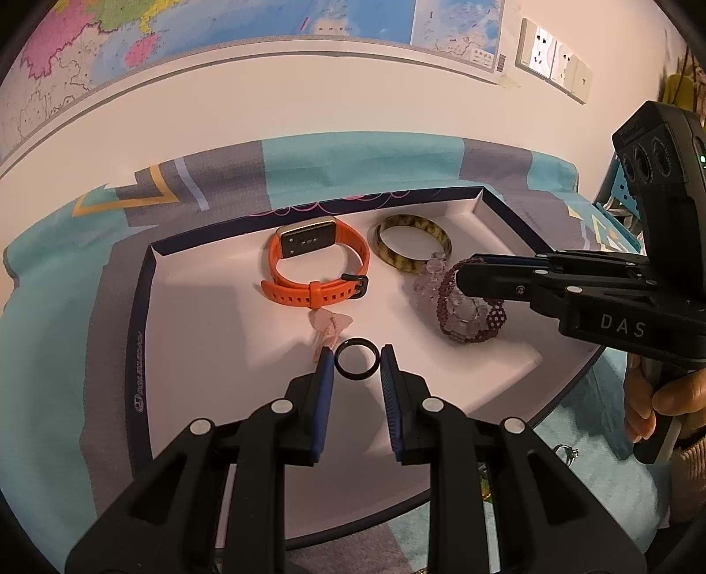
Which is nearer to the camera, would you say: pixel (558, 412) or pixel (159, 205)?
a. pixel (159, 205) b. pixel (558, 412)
b
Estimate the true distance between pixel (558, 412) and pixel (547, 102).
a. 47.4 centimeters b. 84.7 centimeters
a
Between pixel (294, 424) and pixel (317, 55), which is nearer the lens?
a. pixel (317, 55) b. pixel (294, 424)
b
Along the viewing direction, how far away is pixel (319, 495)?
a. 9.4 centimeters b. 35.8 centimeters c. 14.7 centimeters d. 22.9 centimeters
a
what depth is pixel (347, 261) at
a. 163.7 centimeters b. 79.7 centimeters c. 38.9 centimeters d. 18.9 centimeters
d
